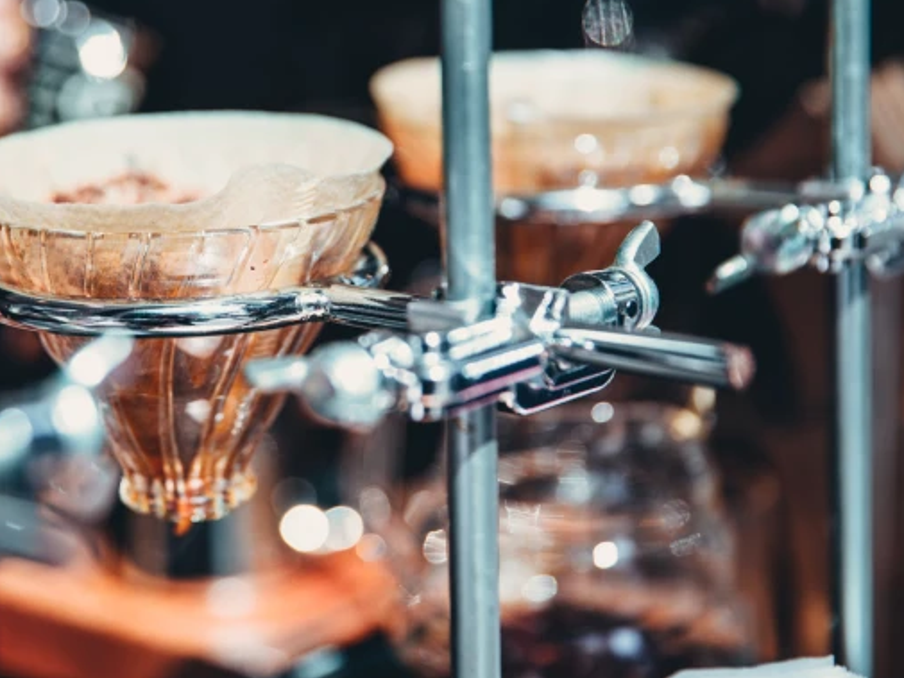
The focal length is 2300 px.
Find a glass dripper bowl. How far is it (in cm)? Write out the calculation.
Pixel: (172, 256)
Edge pixels: (179, 528), (183, 113)
Size in pixels = √((183 - 179)² + (528 - 113)²) = 415 px
True size ≈ 11.5 cm
Depth = focal length × true size / size in pixels = 2300 × 11.5 / 415 = 63.7 cm
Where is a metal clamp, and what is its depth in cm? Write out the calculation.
Pixel: (507, 353)
Edge pixels: (256, 385), (743, 349)
Size in pixels = √((743 - 256)² + (385 - 349)²) = 488 px
True size ≈ 12.0 cm
Depth = focal length × true size / size in pixels = 2300 × 12.0 / 488 = 56.6 cm
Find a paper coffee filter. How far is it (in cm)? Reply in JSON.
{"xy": [181, 160], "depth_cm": 68.7}
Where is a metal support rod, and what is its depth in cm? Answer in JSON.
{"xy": [851, 301], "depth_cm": 72.6}
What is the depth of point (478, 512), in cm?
59.6
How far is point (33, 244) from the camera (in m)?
0.62
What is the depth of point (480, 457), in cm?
59.7
